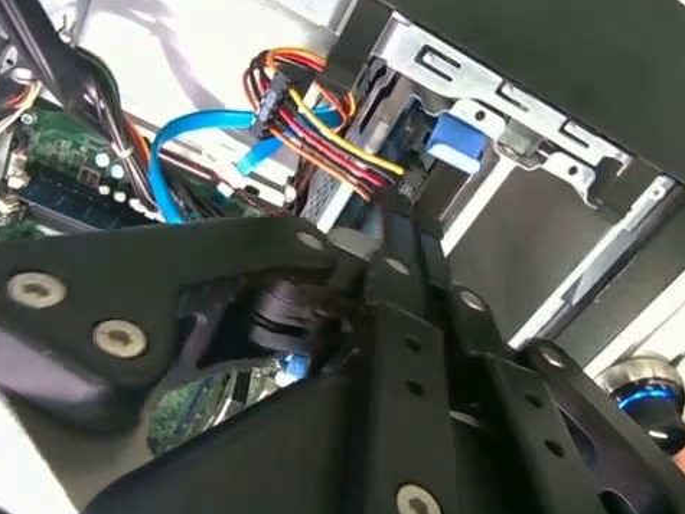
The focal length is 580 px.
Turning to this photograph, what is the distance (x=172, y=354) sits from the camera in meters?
0.072

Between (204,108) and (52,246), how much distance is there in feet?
0.876

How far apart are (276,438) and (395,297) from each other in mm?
45

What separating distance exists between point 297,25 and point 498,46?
0.187m

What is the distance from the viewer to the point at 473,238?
0.319 m

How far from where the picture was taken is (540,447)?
81 mm

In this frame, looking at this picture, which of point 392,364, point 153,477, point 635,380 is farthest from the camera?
point 635,380

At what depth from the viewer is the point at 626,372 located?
428mm

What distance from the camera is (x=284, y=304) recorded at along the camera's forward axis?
107mm

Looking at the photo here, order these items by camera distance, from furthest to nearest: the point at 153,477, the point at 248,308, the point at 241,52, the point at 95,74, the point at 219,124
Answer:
the point at 241,52 → the point at 95,74 → the point at 219,124 → the point at 248,308 → the point at 153,477

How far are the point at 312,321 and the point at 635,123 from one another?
0.107m

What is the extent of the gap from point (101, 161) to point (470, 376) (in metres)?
0.277

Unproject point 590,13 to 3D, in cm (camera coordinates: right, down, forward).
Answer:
(6.1, -6.0, 13.7)

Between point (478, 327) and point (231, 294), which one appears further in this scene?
point (478, 327)

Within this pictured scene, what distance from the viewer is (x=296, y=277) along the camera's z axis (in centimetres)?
10.8

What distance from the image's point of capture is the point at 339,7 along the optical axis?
0.142 metres

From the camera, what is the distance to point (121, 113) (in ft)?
0.843

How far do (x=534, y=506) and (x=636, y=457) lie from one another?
3.5 centimetres

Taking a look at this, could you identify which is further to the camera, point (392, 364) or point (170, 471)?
point (392, 364)

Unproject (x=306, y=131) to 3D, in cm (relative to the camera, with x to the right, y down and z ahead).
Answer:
(-1.1, -3.8, 17.7)

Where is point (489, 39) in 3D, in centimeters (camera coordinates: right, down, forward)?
(3.7, -5.4, 14.1)

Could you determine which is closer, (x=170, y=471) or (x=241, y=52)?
(x=170, y=471)

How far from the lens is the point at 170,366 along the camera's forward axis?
0.235 ft
